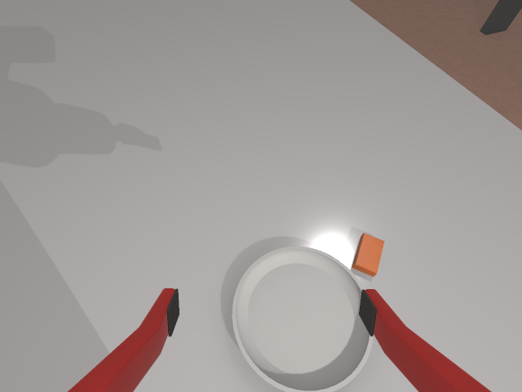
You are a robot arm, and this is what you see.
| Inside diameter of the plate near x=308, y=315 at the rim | 14.5 centimetres |
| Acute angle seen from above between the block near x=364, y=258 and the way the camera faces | 21 deg |
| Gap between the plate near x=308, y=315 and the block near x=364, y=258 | 1.3 centimetres |
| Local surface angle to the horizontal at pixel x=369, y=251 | 0 deg |
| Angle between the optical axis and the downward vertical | 35 deg |
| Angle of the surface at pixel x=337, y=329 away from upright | 90 deg |
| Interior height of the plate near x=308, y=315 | 1.3 centimetres |
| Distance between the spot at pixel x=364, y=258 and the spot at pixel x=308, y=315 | 9.9 centimetres |
